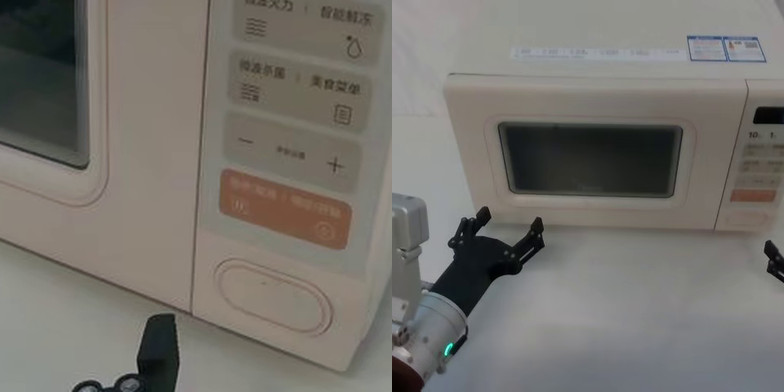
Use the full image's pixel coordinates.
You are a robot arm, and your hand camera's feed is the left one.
Camera-to-orange key at 284,207 range? Round it. -> 25 centimeters
I need the length of the orange key at 284,207. Round it. -> 6 centimeters
